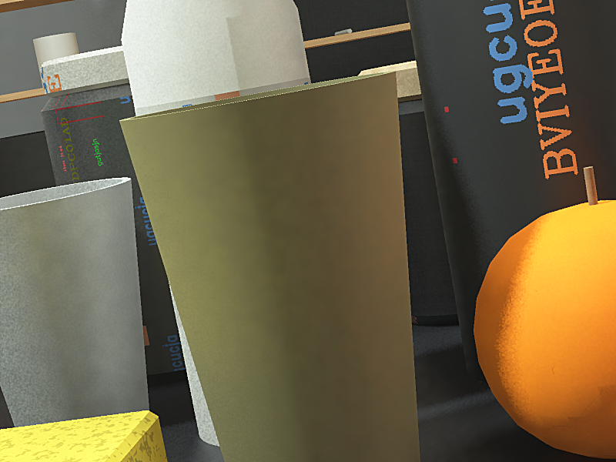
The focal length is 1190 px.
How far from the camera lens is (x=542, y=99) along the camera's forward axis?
0.377 meters

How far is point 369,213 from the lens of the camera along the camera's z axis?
0.310 metres

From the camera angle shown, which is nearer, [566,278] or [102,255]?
[566,278]

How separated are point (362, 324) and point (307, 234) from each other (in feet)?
0.097

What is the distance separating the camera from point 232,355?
0.313 metres

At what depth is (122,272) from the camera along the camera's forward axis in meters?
0.428

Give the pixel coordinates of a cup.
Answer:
(71, 304)

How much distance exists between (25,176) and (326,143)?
16.31 inches

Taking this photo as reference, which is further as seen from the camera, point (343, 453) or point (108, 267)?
point (108, 267)

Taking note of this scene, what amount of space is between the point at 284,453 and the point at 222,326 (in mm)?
38

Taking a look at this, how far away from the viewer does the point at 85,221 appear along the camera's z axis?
41.3 cm

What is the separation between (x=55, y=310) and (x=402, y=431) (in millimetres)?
146

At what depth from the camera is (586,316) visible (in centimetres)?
29.2

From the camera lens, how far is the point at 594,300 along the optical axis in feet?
0.961

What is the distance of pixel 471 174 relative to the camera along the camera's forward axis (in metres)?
0.396

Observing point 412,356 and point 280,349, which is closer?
point 280,349

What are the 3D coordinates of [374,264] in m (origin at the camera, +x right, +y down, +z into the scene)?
(0.018, 0.009, 0.312)

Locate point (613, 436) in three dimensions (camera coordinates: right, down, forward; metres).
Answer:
(0.077, 0.052, 0.300)
